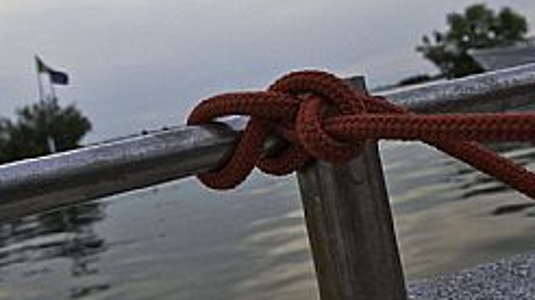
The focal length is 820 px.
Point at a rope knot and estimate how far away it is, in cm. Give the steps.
Pixel: (288, 122)
Opposite edges: (198, 175), (370, 98)
Size in the image = √((370 - 198)² + (175 - 98)²) = 188 px
Real size ≈ 10.9 cm
Depth = focal length × real size / size in the image = 820 × 10.9 / 188 = 47.5 cm
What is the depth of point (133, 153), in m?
0.465
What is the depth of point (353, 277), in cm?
48.8
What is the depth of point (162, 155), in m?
0.467
